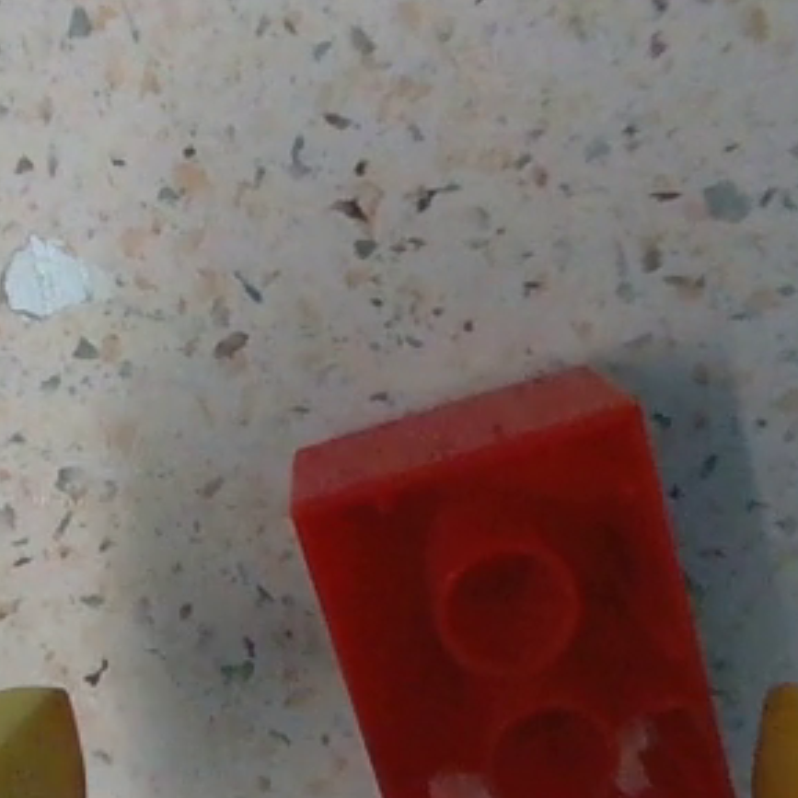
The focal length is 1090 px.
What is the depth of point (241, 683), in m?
0.119
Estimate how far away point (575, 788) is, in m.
0.102
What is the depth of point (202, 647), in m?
0.118
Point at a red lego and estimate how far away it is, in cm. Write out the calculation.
Location: (487, 537)
Opposite edges: (370, 756), (702, 673)
Size in the image = √((702 - 370)² + (756 - 673)²) = 342 px
Real size ≈ 3.2 cm
Distance = focal length × real size / size in the image = 1090 × 3.2 / 342 = 10.2 cm
